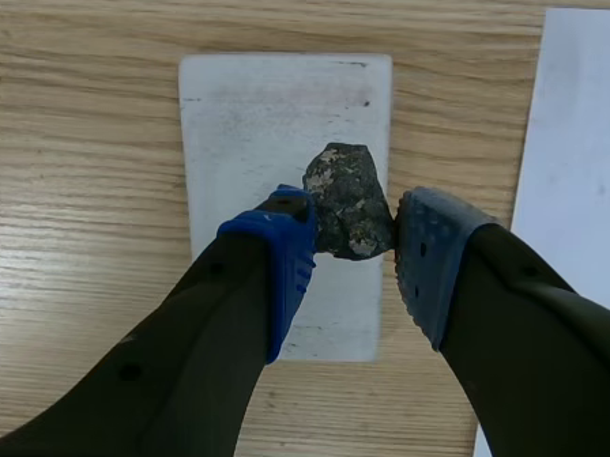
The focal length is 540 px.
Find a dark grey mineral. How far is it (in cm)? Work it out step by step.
Pixel: (356, 223)
Edge pixels: (335, 143), (360, 259)
Apparent span = √((360 - 335)² + (259 - 143)²) = 119 px
Real span ≈ 3.1 cm
Distance = focal length × real span / apparent span = 540 × 3.1 / 119 = 14.1 cm
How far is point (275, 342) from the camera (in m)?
0.124
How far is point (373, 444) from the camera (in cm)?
20.6
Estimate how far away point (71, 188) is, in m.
0.182
